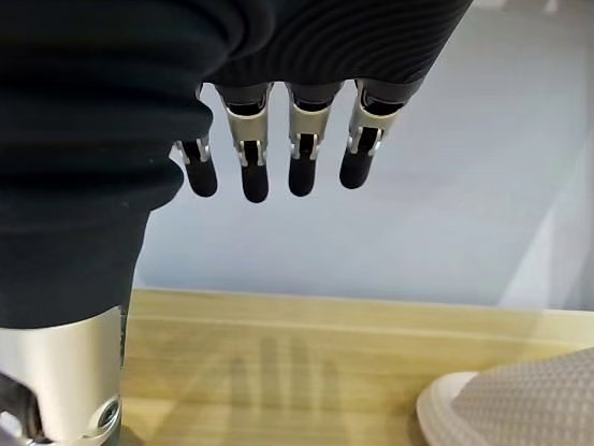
Checking: how far is point column 350, row 361 from my camera right now? Tell me briefly.

About 11.7 centimeters.

the depth at point column 390, row 411? Tell me briefly.

Maybe 9.9 centimeters.

What's the depth to point column 25, row 378? Tell me briefly.

Looks like 6.2 centimeters.

